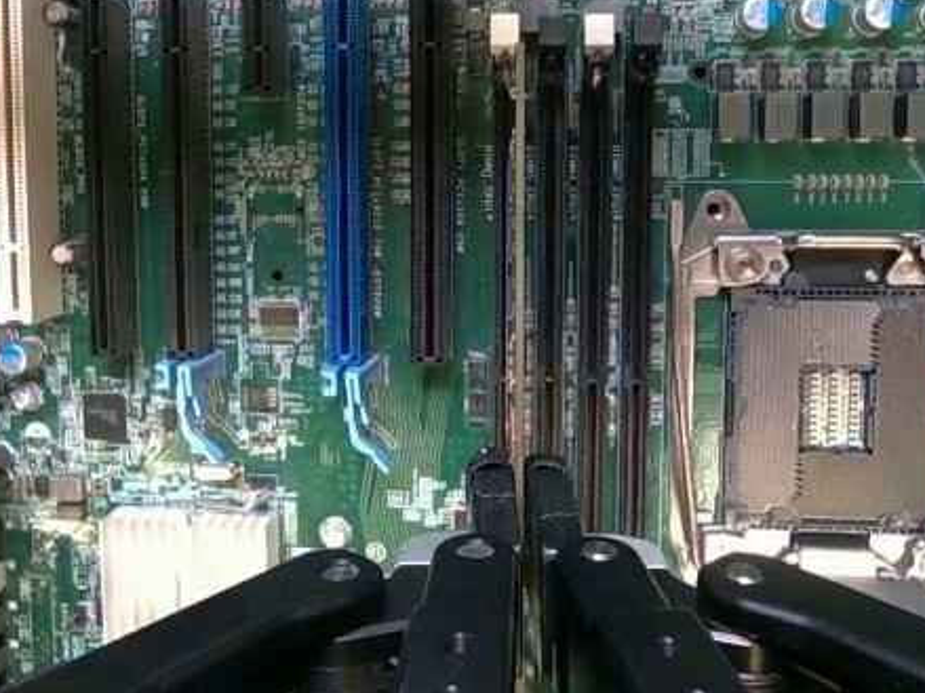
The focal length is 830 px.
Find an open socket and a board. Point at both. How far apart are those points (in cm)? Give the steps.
Open socket: pixel (839, 399), depth: about 19.5 cm
Board: pixel (279, 276), depth: about 20.9 cm
Difference in the image plane: about 13.8 cm
Depth difference = 20.9 - 19.5 = 1.4 cm
Distance = sqrt(difference in the image plane^2 + depth difference^2) = sqrt(13.8^2 + 1.4^2) = 13.9 cm
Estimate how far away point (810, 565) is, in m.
0.196
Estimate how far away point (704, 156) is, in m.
0.196
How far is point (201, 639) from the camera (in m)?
0.086
